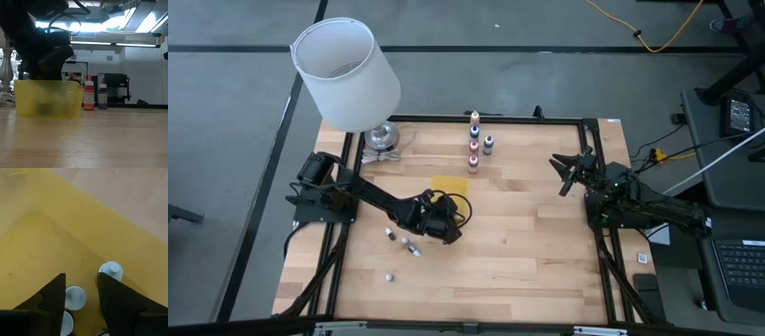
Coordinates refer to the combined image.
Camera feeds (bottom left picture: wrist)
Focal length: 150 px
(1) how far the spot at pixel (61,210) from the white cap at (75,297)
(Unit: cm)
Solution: 11 centimetres.
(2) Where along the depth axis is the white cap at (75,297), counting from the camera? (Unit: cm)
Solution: 11 centimetres.
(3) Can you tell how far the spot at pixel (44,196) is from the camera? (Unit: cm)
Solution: 19 centimetres.
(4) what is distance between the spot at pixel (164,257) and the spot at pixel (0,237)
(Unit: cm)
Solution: 18 centimetres.
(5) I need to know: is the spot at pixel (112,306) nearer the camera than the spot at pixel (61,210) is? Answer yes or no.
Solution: Yes.
